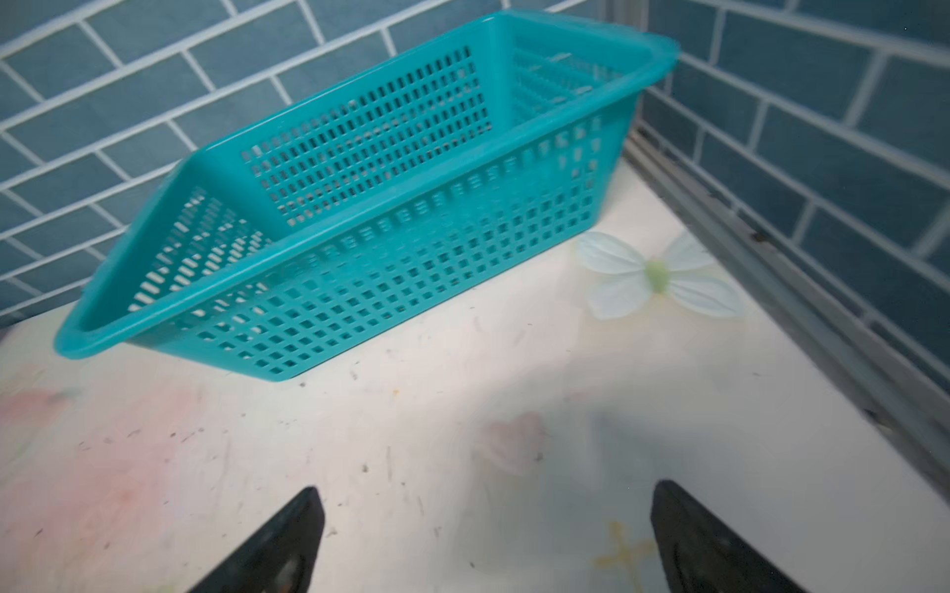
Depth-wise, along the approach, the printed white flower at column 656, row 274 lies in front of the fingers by 0.147 m.
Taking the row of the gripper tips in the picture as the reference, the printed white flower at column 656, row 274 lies above it.
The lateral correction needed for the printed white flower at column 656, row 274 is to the right.
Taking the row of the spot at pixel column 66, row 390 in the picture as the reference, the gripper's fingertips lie below it.
